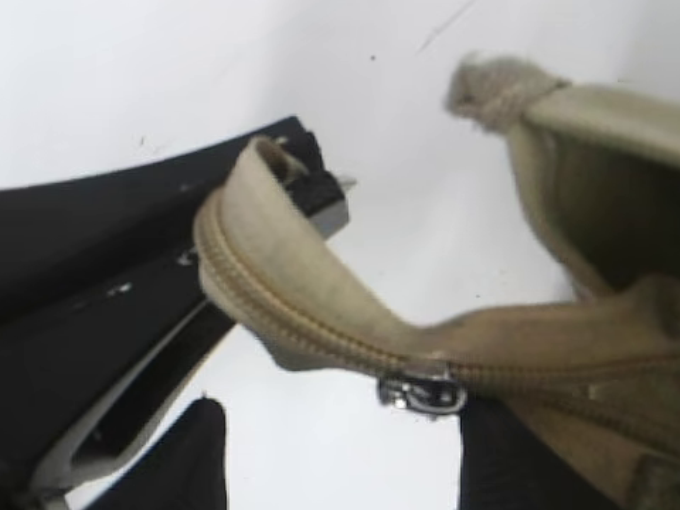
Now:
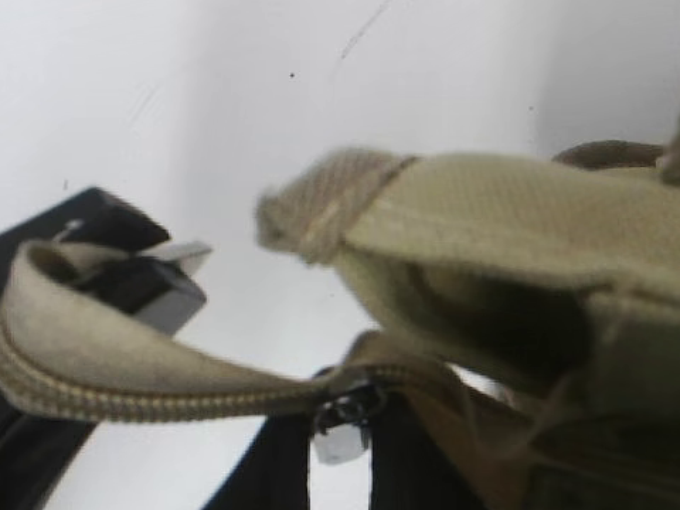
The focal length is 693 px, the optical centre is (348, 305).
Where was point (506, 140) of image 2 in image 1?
hidden
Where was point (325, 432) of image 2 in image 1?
moved
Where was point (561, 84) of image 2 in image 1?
[644, 88]
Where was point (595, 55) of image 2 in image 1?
out of view
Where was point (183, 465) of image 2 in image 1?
[231, 409]
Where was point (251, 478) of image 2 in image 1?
on the gripper
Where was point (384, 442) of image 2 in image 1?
on the gripper
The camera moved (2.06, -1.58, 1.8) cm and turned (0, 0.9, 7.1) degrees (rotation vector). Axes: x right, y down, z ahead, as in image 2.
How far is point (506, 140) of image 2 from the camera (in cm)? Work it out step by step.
Same point in image 1: hidden, so can't triangulate
Estimated depth ≈ 25.0 cm
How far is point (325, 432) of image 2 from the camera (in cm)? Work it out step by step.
Same point in image 1: it moved, so can't triangulate
Estimated depth ≈ 11.1 cm
